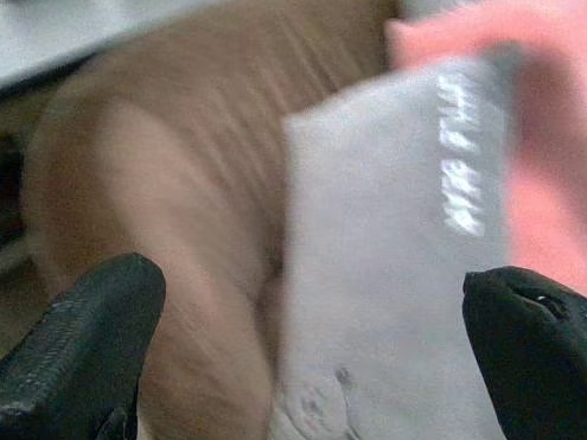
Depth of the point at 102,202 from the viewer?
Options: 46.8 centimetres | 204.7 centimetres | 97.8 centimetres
46.8 centimetres
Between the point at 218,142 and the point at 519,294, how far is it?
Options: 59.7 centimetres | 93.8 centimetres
59.7 centimetres
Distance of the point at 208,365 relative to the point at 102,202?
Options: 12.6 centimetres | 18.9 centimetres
18.9 centimetres
